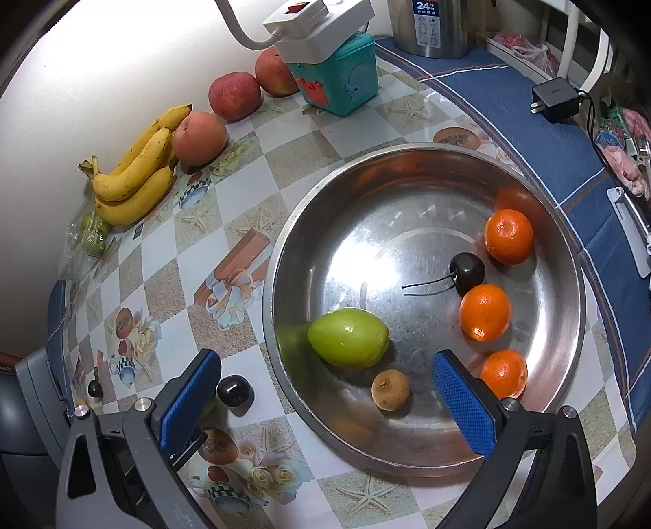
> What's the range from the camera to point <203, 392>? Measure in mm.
The camera sees point <203, 392> at a depth of 85 millimeters.
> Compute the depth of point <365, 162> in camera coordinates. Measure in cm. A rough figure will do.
Point <365, 162> lies at roughly 17 centimeters from the camera.
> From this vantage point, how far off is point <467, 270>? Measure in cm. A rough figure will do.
Point <467, 270> sits 14 centimeters from the camera.
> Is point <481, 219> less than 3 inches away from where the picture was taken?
No
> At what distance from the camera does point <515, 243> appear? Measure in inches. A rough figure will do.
Seen from the camera, point <515, 243> lies at a depth of 5 inches.
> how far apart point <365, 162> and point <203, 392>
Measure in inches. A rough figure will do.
Point <365, 162> and point <203, 392> sit about 7 inches from each other.
